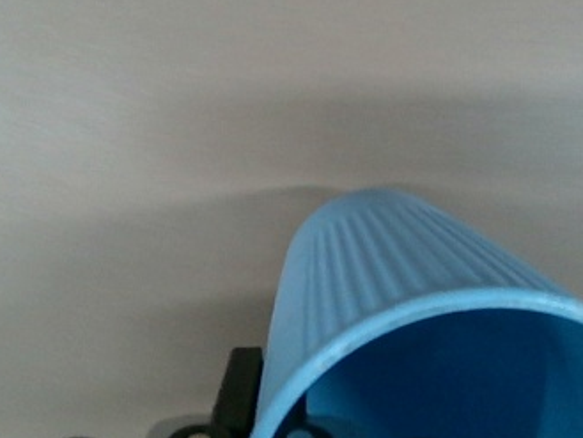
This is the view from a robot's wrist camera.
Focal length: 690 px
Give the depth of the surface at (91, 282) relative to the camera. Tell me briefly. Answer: The camera is 22.9 cm from the surface at (91, 282).
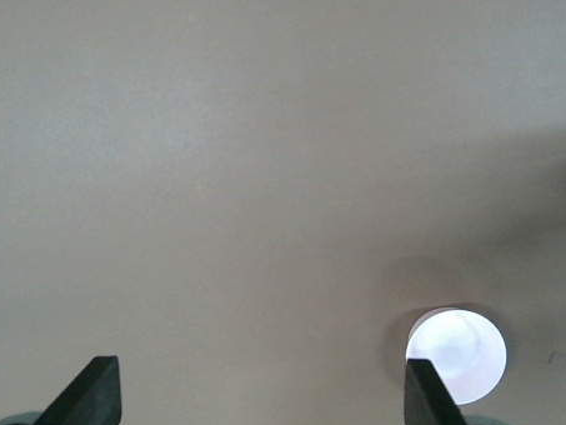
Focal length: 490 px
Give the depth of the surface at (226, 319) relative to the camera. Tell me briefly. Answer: The camera is 62.8 cm from the surface at (226, 319).
